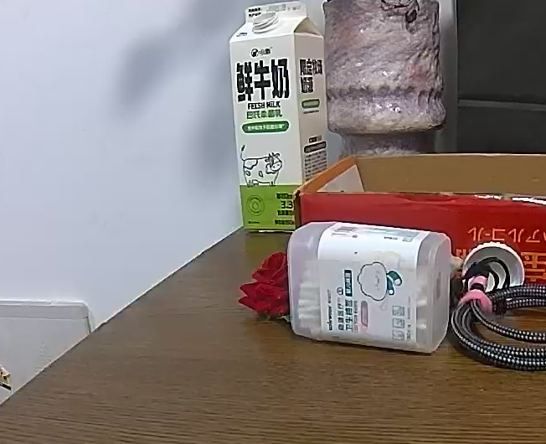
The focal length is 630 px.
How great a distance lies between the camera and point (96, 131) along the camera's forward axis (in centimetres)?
90.2

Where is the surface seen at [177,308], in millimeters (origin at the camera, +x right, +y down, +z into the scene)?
(-69, 60, 445)

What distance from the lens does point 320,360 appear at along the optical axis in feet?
1.098

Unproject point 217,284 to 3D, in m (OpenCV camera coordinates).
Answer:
(-0.044, 0.048, 0.489)

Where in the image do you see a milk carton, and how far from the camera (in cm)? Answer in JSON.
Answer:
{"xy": [272, 119], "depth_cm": 61.3}

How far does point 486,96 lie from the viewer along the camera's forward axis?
23.97 inches

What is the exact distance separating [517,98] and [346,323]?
1.247 feet

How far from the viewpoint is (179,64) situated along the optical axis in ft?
2.747

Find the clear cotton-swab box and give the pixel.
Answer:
[371,286]

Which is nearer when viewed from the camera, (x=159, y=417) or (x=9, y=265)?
(x=159, y=417)

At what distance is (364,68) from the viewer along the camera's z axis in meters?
0.627

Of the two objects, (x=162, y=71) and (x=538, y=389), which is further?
(x=162, y=71)

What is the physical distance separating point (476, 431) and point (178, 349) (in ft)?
0.624

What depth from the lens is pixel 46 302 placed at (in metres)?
0.998

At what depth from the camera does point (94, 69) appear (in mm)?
881

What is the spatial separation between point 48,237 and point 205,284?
22.75 inches

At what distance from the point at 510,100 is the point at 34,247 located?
2.494ft

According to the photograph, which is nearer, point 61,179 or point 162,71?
point 162,71

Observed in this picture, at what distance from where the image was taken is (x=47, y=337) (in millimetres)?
1015

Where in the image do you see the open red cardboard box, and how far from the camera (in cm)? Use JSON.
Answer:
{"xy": [526, 228], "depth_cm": 38.9}
